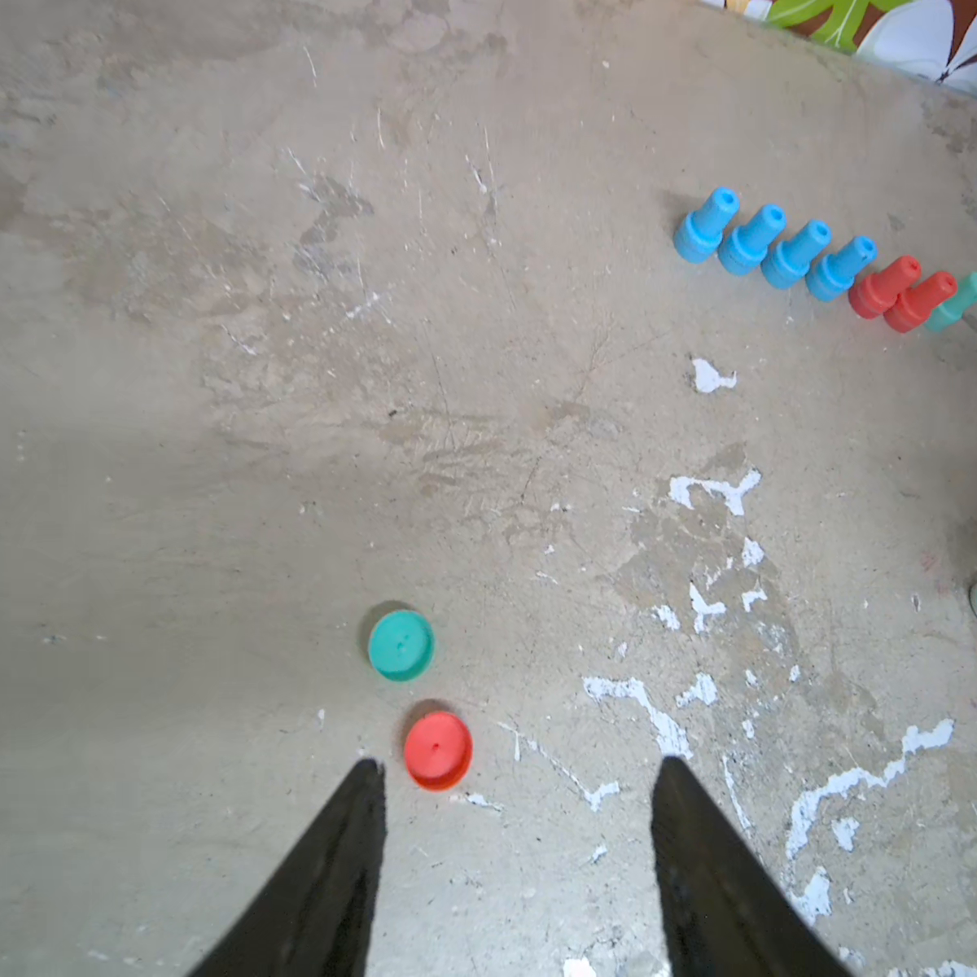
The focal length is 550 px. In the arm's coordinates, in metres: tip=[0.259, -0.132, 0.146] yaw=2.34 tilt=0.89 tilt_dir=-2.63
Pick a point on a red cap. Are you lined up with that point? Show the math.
Red cap: pixel (439, 750)
Going straight down, the gripper lands at: (421, 749)
Error right in the picture ~ 0.007 m
Error up in the picture ~ 0.000 m
Picture right, in the arm's axes = (cos(yaw), sin(yaw)) = (cos(2.34), sin(2.34)) = (-0.696, 0.718)
Picture up, in the arm's axes = (-sin(yaw), cos(yaw)) = (-0.718, -0.696)
Move = error right * picture right + error up * picture up = 0.007 * (-0.696, 0.718) + 0.000 * (-0.718, -0.696) = (-0.005, 0.005) m
Target = tip + move = (0.259, -0.132) + (-0.005, 0.005) = (0.254, -0.127) m
Distance to move = sqrt((-0.005)**2 + 0.005**2) = 0.007 m
Lined up (within 0.02 m)? 0.007 < 0.02, so yes
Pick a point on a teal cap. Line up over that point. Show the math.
Teal cap: pixel (400, 646)
Going straight down, the gripper lands at: (421, 749)
Error right in the picture ~ -0.011 m
Error up in the picture ~ 0.036 m
Picture right, in the arm's axes = (cos(yaw), sin(yaw)) = (cos(2.34), sin(2.34)) = (-0.696, 0.718)
Picture up, in the arm's axes = (-sin(yaw), cos(yaw)) = (-0.718, -0.696)
Move = error right * picture right + error up * picture up = -0.011 * (-0.696, 0.718) + 0.036 * (-0.718, -0.696) = (-0.018, -0.033) m
Target = tip + move = (0.259, -0.132) + (-0.018, -0.033) = (0.241, -0.165) m
Distance to move = sqrt((-0.018)**2 + (-0.033)**2) = 0.038 m
Already lined up (within 0.02 m)? 0.038 >= 0.02, so no
